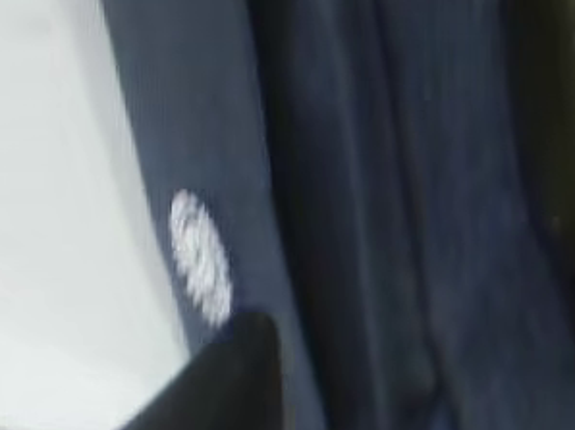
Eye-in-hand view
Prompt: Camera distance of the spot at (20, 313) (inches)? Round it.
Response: Estimated at 12 inches.

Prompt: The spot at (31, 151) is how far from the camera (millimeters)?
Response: I'd estimate 308 millimeters.

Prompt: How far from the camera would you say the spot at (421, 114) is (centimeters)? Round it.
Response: The spot at (421, 114) sits about 14 centimeters away.

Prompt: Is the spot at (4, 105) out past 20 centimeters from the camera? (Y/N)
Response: Y

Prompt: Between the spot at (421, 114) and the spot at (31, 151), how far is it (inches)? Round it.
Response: 7 inches

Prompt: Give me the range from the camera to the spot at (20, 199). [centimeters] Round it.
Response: 31 centimeters from the camera.

